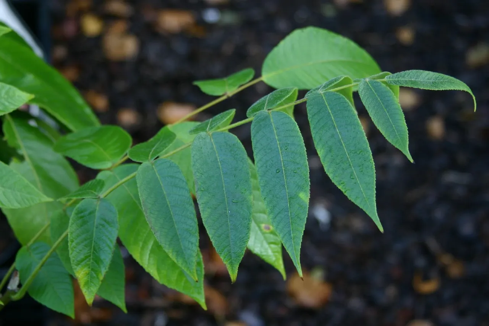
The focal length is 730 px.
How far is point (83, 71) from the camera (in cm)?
83.3
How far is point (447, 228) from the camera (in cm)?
78.7
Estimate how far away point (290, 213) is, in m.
0.292
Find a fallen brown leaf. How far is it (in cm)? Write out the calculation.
Location: (308, 291)
Edge pixels: (287, 283), (329, 297)
Apparent span = sqrt((329 - 287)^2 + (297 - 283)^2) = 44 px
True span: about 4.5 cm
Distance = focal length * true span / apparent span = 730 * 4.5 / 44 = 74.7 cm
